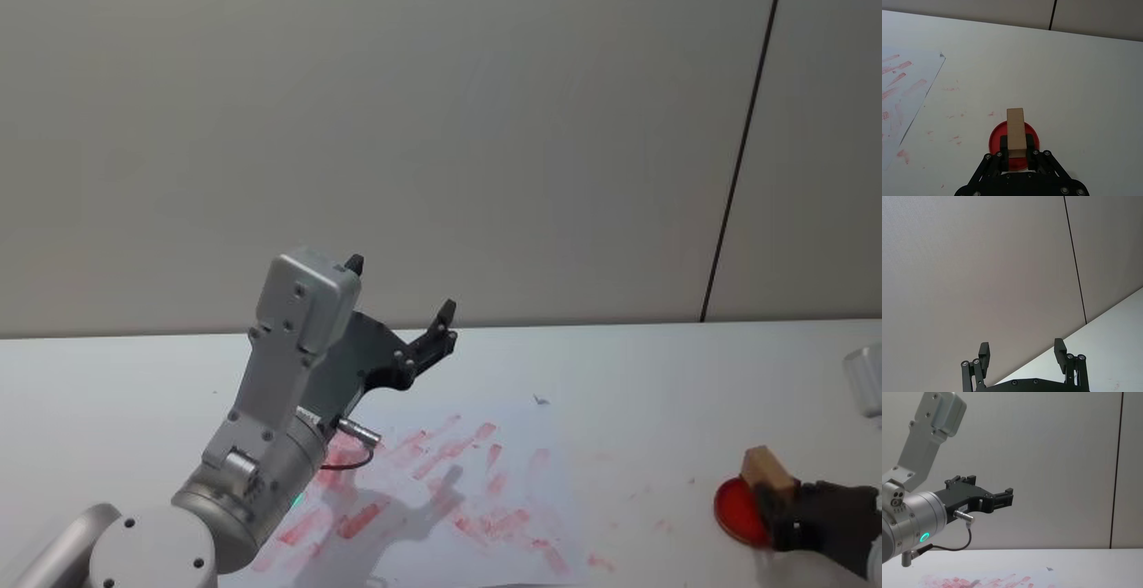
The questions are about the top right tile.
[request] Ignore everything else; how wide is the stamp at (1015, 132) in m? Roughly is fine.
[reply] 0.02 m.
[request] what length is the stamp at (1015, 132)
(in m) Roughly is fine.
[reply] 0.05 m.
